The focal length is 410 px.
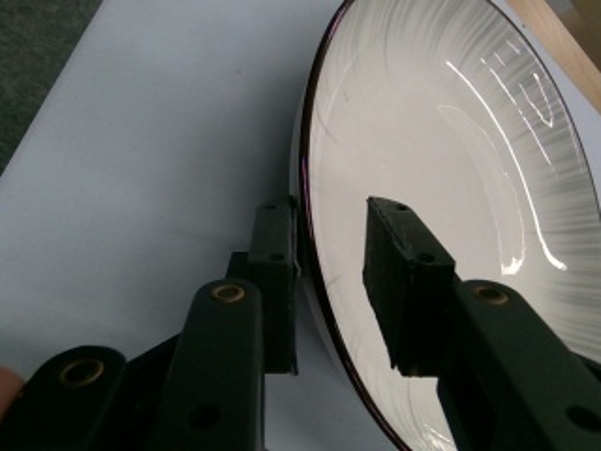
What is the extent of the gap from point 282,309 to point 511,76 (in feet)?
0.56

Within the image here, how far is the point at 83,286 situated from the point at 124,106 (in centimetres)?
4.9

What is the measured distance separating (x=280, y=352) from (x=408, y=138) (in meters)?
0.12

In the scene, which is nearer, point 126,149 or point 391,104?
point 126,149

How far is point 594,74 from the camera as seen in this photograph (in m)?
0.38

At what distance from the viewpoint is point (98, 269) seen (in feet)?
0.32

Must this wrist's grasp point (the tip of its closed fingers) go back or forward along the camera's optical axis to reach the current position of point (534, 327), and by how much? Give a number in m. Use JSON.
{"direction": "back", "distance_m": 0.050}

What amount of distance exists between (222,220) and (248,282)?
5.1 cm

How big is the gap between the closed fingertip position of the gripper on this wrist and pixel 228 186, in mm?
33

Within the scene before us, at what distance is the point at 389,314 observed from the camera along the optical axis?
0.08 metres

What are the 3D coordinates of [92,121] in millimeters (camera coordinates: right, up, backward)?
(-53, 27, -103)

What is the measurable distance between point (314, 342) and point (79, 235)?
0.234ft

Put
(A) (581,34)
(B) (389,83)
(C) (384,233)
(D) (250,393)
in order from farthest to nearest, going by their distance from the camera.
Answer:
(A) (581,34), (B) (389,83), (C) (384,233), (D) (250,393)

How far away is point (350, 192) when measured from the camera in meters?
0.14

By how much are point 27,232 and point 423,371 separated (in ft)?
0.30

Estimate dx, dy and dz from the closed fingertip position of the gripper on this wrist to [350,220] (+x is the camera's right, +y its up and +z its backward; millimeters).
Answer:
(9, 4, -22)

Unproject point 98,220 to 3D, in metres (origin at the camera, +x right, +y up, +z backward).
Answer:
(-0.050, 0.001, -0.099)

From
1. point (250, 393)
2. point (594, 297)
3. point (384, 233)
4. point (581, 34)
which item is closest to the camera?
point (250, 393)

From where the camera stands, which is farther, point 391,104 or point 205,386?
point 391,104

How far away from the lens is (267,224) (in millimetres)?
86

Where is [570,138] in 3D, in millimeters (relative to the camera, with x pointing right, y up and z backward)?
(130, 42, -198)

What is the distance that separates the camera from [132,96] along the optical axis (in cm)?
11.0

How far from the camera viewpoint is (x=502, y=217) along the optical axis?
0.646ft

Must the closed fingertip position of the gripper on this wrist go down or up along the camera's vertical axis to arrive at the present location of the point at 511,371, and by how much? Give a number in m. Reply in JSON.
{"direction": "down", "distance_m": 0.017}

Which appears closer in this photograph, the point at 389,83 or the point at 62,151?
the point at 62,151

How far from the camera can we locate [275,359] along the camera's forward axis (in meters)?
0.07

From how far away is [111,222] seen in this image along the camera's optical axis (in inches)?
3.97
